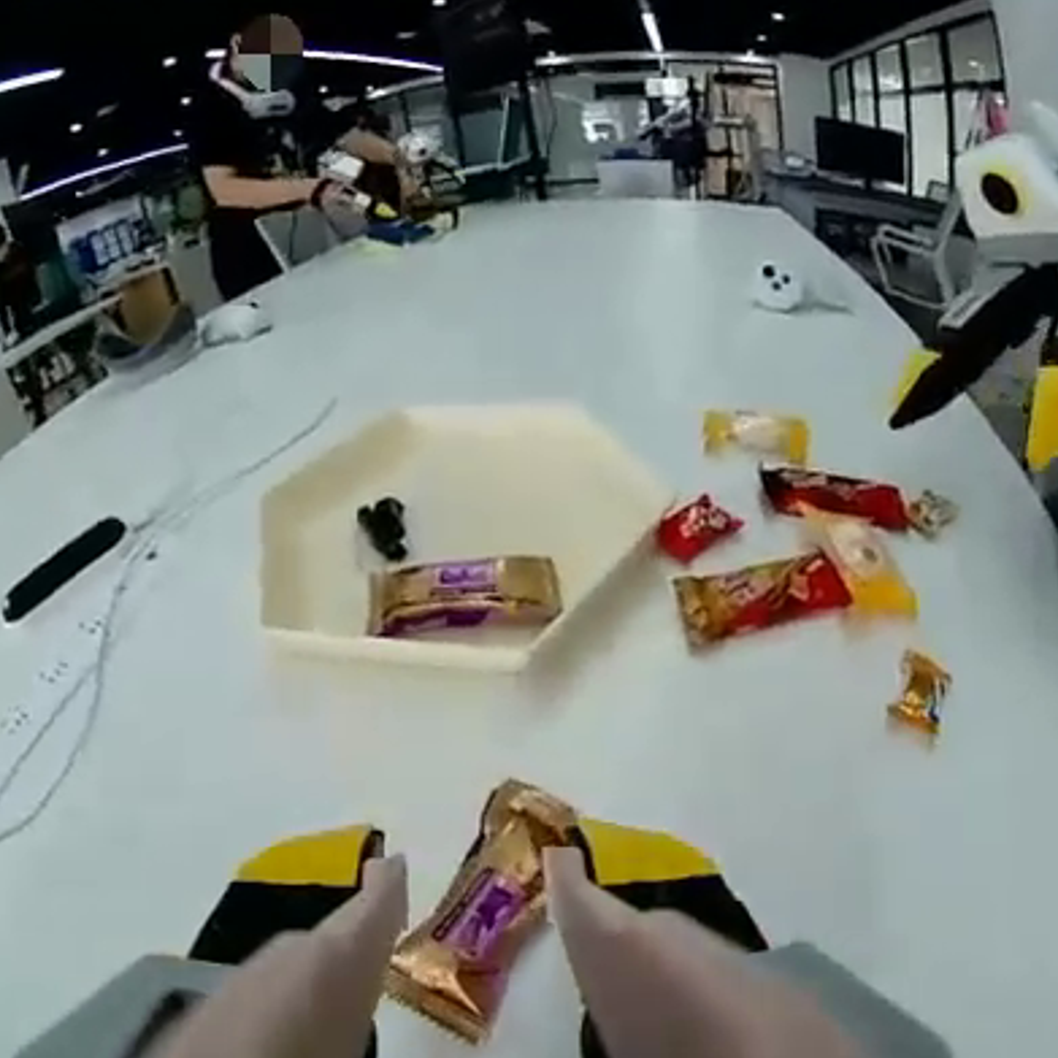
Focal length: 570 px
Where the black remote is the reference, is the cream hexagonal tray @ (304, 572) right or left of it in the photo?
Right.
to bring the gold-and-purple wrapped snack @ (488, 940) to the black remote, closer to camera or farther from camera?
Farther.
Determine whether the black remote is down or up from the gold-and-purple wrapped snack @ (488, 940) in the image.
Up.
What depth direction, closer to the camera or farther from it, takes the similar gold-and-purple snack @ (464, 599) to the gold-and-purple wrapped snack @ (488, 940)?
Closer.
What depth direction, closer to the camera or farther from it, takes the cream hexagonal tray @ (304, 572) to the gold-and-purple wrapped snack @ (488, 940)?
Closer.
